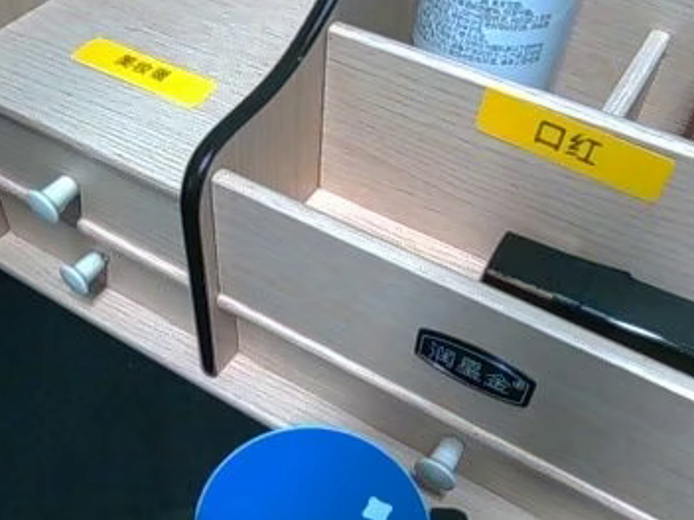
The depth of the spot at pixel (x=0, y=379) is 0.25 metres.
Of the spot at pixel (x=194, y=471) and the spot at pixel (x=233, y=219), the shallower in depth is the spot at pixel (x=233, y=219).
From the look of it, the spot at pixel (x=495, y=30) is 0.21 metres from the camera.
The spot at pixel (x=54, y=184) sits 0.23 metres from the camera.
The spot at pixel (x=172, y=201) has a depth from the camera of 0.21 metres.
The spot at pixel (x=539, y=156) appears at a camera distance of 0.21 metres.
